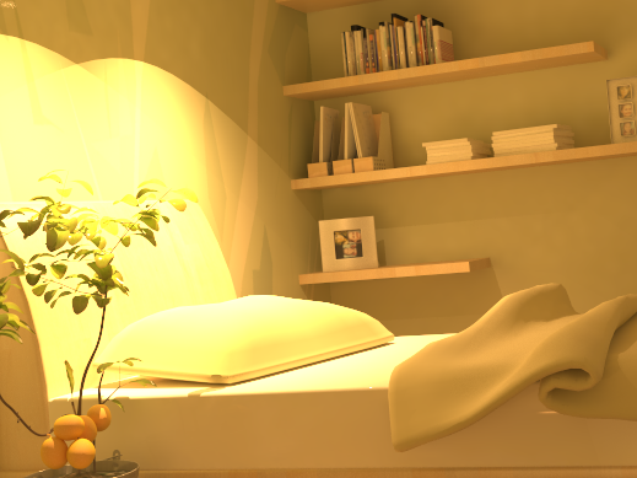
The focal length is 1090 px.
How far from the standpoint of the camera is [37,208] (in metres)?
3.05

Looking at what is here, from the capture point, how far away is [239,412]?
102 inches

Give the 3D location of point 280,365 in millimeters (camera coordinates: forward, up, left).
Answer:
(2849, -324, 96)

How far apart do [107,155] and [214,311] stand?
2.49ft

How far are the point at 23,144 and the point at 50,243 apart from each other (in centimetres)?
70

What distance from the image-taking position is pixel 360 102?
479 centimetres

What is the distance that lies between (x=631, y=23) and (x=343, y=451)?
2.54 m

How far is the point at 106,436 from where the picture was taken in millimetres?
2746

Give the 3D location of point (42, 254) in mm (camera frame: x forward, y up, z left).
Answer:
(2600, -34, 639)

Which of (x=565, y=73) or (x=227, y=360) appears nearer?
(x=227, y=360)

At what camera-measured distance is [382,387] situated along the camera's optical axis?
95.8 inches

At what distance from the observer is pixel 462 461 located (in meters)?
2.36

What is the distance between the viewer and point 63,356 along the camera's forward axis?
9.53 ft

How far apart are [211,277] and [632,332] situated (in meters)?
1.51

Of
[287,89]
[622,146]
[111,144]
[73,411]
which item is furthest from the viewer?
[287,89]

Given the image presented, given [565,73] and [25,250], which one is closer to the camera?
[25,250]

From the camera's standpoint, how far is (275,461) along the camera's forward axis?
2.55 meters

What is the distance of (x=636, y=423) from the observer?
7.20 feet

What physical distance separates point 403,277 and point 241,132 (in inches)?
39.7

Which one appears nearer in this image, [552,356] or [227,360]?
[552,356]

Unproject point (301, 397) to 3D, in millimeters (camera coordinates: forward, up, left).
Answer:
(2515, -358, 37)

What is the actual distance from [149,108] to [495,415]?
185 centimetres

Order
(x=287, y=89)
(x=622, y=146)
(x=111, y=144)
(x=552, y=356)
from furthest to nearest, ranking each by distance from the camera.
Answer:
(x=287, y=89), (x=622, y=146), (x=111, y=144), (x=552, y=356)
